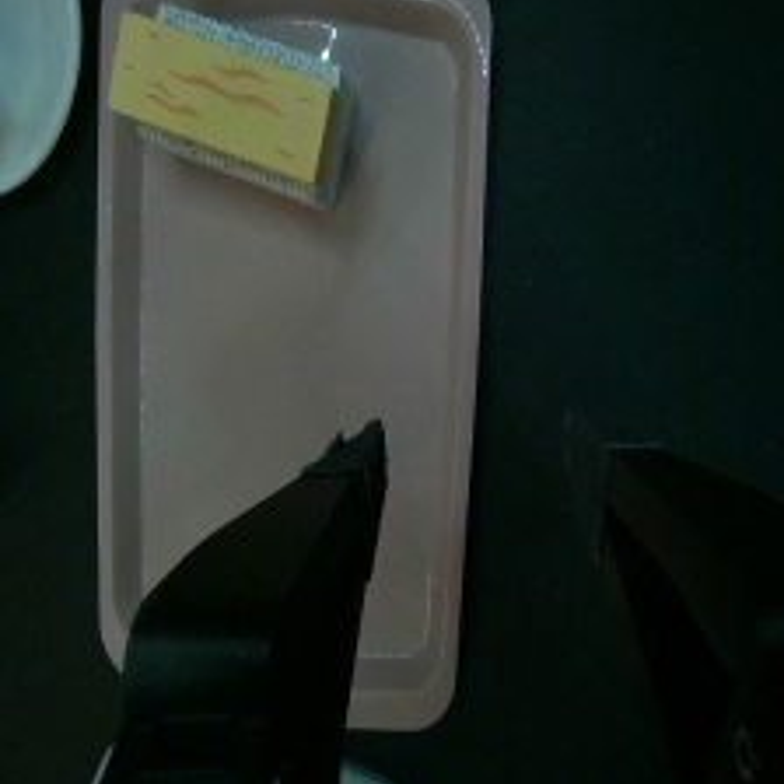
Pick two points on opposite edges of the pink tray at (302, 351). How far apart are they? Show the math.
Actual span ≈ 16.4 cm
Edge pixels: (95, 323), (476, 338)
Span in the image = √((476 − 95)² + (338 − 323)²) = 381 px
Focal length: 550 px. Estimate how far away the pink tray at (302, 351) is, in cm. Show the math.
Distance = focal length × actual span / span in the image = 550 × 16.4 / 381 = 23.7 cm
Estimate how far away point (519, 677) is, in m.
0.248
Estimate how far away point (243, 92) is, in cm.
19.4
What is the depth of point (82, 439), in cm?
24.9
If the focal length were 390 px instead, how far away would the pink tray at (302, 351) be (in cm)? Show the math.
Distance = focal length × actual span / span in the image = 390 × 16.4 / 381 = 16.8 cm
